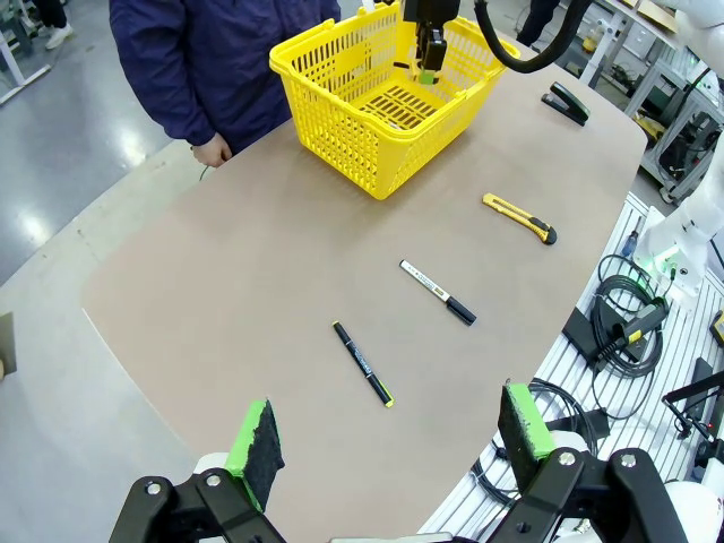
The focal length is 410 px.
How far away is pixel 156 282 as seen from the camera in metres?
0.555

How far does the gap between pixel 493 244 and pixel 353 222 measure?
22.9cm

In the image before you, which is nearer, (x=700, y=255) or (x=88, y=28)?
(x=700, y=255)

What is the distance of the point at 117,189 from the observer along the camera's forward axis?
1.661 metres

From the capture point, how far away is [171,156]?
1770 mm

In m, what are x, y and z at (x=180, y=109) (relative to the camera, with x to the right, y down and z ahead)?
(-0.385, -0.355, 0.768)

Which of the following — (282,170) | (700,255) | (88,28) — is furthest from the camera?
(88,28)

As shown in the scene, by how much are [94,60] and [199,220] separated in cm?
267.7

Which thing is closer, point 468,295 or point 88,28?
point 468,295

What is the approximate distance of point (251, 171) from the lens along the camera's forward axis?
657 millimetres

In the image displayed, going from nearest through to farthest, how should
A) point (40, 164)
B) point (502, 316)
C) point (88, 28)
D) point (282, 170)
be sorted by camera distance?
point (502, 316) → point (282, 170) → point (40, 164) → point (88, 28)

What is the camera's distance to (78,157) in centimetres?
177.1

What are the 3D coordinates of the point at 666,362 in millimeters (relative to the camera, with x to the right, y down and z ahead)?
(699, 200, 733)

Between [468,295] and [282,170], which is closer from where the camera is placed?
[468,295]

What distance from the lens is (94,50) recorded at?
2230mm

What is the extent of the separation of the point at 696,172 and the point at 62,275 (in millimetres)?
3297

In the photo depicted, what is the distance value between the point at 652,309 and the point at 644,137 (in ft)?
1.520

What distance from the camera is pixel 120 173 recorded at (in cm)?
174.1

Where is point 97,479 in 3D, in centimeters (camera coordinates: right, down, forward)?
(-93.4, 72.6, 111.2)

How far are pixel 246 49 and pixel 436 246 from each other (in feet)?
1.738

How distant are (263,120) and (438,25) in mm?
489

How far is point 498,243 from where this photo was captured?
0.639 meters

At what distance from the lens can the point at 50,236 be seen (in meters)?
1.548
